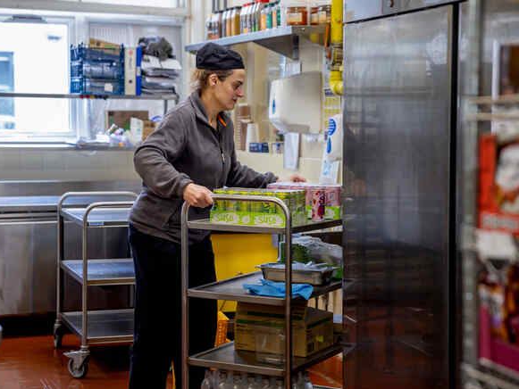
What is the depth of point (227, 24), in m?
4.562
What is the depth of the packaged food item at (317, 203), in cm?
272.1
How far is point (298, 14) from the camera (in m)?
3.770
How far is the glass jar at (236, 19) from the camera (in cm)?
447.3
